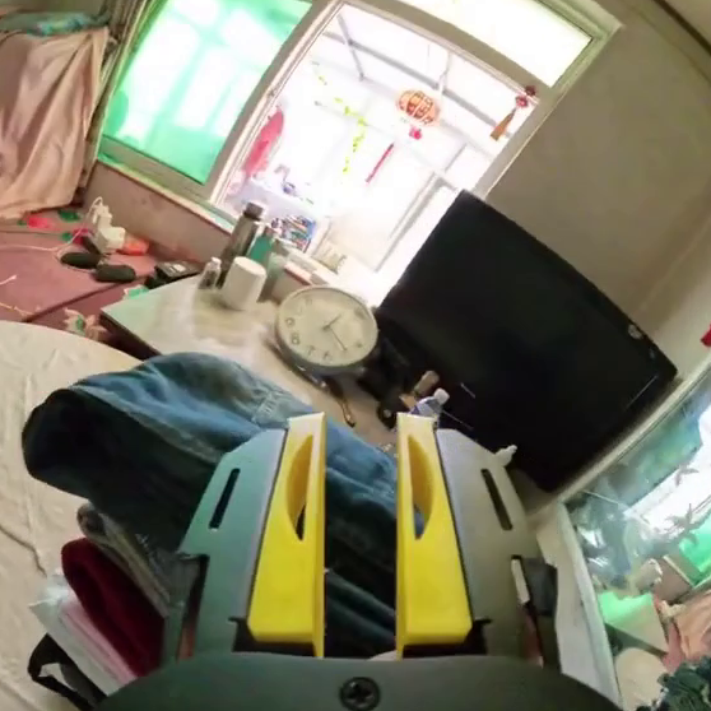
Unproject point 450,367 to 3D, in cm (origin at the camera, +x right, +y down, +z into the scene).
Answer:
(31.1, 3.4, 115.3)

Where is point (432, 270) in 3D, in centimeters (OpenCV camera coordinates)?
(24.8, -27.9, 114.5)

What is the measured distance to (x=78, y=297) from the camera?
3.344ft

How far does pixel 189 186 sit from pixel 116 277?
61.5 centimetres

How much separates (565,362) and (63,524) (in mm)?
1306

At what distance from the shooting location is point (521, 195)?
1122mm

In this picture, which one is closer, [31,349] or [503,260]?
[31,349]

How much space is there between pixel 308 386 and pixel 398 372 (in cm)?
31.8

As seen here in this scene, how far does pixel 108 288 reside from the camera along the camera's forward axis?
114.4 centimetres

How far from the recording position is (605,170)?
100.6 centimetres

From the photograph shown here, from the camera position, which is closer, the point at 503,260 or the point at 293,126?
the point at 503,260

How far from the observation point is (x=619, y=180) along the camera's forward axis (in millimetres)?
998

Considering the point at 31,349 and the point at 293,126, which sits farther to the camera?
the point at 293,126

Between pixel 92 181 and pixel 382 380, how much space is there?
1.731 meters

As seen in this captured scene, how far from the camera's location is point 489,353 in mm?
1084

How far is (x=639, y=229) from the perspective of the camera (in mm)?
1022

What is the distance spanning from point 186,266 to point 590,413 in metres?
1.602

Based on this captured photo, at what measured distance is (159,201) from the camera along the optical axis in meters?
1.443

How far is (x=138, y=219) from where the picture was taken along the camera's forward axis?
1467mm

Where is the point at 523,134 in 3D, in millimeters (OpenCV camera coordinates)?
(577, -798, 1076)

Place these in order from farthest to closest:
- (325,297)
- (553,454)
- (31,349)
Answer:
(325,297), (553,454), (31,349)

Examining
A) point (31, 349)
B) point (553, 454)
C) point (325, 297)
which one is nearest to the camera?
point (31, 349)

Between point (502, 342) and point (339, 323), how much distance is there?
57.8 centimetres
